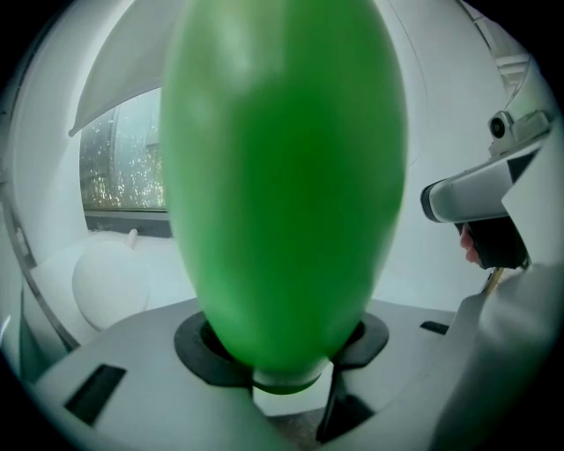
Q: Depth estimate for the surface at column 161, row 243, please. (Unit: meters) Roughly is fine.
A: 0.25 meters
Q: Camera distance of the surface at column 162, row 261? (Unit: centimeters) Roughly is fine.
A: 20 centimeters
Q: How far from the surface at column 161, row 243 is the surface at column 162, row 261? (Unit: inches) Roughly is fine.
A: 3 inches
